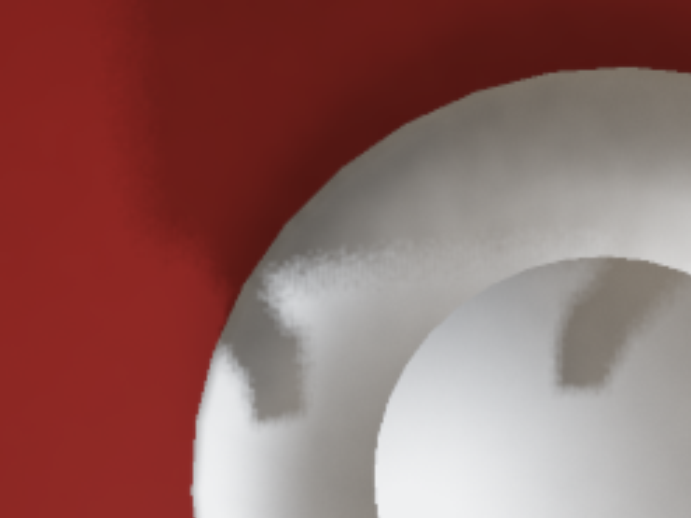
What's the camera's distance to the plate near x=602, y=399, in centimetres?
21.3 centimetres
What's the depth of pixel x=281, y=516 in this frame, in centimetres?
21.5 centimetres
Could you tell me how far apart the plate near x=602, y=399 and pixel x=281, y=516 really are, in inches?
3.6 inches
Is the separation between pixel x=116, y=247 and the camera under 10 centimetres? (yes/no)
No
